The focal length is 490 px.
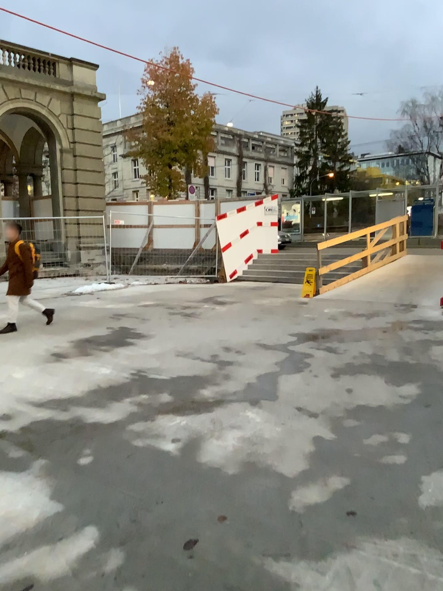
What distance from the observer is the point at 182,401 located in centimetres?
418

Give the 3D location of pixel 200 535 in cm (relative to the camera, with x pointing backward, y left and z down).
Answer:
(-234, 9, 118)

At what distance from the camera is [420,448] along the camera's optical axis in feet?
10.3

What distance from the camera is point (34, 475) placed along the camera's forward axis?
9.80 feet

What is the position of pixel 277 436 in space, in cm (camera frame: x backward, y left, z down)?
(-341, -39, 102)

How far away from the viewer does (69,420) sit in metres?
3.84

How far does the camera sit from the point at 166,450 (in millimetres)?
3254

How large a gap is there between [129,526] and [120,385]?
2.29 meters

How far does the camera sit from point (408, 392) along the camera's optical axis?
13.5 ft

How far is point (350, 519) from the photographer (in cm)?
241

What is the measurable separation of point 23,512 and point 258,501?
1.25 meters

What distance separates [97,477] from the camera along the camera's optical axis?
292 centimetres

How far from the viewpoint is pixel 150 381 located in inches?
188

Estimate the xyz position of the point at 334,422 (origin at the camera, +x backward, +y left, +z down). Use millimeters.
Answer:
(-3598, -837, 979)

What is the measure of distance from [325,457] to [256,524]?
0.82 metres
